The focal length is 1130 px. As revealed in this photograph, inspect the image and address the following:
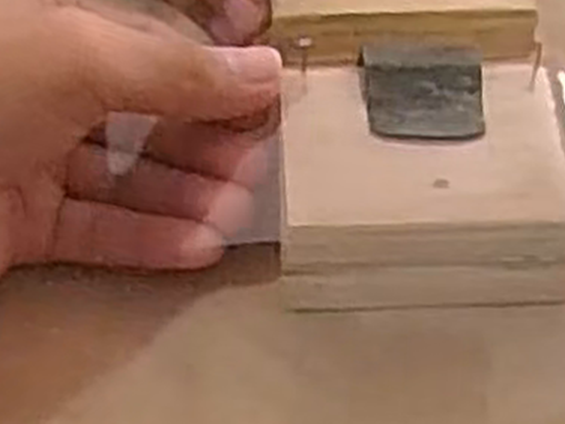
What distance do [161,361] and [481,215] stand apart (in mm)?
92

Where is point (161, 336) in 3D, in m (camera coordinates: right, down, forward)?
(-0.032, 0.033, 0.304)

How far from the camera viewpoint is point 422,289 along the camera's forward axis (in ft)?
0.97

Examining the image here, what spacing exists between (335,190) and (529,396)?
7.4 centimetres

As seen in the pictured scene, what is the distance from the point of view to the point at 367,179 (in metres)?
0.29

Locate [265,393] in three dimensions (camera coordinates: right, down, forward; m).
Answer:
(-0.004, 0.047, 0.292)

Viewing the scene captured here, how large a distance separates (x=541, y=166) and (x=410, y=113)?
0.04 metres

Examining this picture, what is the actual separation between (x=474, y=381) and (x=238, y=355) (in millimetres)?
63

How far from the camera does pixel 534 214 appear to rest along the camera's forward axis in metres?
0.28

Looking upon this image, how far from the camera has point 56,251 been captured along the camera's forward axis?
31.5 centimetres

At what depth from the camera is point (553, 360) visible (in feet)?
0.96

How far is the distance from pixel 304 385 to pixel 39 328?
0.07 metres

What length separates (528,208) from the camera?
0.28 m

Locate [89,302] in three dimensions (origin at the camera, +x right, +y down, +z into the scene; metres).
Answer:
(-0.052, 0.025, 0.311)

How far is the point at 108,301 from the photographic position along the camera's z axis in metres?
0.31

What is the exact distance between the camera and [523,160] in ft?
0.97

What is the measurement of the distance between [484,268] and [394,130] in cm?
4.5

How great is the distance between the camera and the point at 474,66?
0.32 meters
